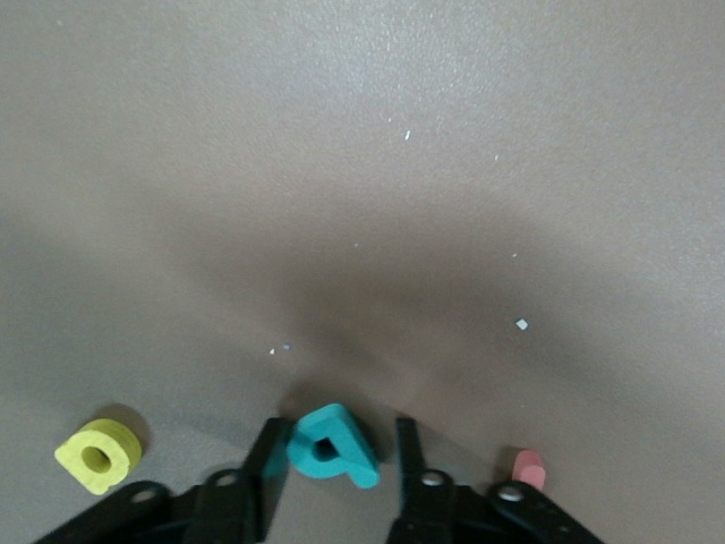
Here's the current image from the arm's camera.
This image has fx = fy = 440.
The depth at the teal looped letter seen at [331, 447] is 16 centimetres.
The camera's distance to the yellow looped letter seen at [99, 453] comes out to 17 centimetres.
Of the spot at [24, 449] and the spot at [606, 400], nearest the camera position is the spot at [606, 400].
Between the spot at [255, 34] and the teal looped letter seen at [331, 447], the distance is 14 centimetres.
Looking through the camera, the spot at [255, 34] is about 13 centimetres away.
From the lens, the spot at [599, 260] is about 14 centimetres away.
